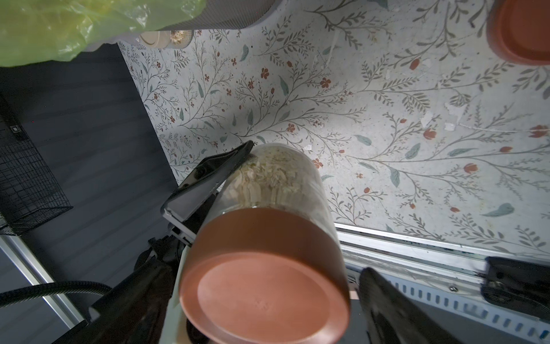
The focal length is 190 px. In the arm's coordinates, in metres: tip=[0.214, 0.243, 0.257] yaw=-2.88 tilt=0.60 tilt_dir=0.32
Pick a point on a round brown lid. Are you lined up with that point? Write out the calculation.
Round brown lid: pixel (258, 296)
Where the gripper would land, going straight down: (267, 279)
Gap right in the image ≈ 0.003 m
Gap up in the image ≈ 0.005 m, ignoring height (the point only appears below the landing spot because of the viewpoint)
Image right, in the arm's axes = (cos(yaw), sin(yaw)) = (cos(-2.88), sin(-2.88)) = (-0.966, -0.259)
Image up, in the arm's axes = (-sin(yaw), cos(yaw)) = (0.259, -0.966)
Move = gap right × image right + gap up × image up = 0.003 × (-0.966, -0.259) + 0.005 × (0.259, -0.966) = (-0.002, -0.006) m
Target = tip + move = (0.214, 0.243) + (-0.002, -0.006) = (0.212, 0.237) m
Distance to move = √((-0.002)² + (-0.006)²) = 0.006 m
Lined up (within 0.02 m)? 0.006 < 0.02, so yes
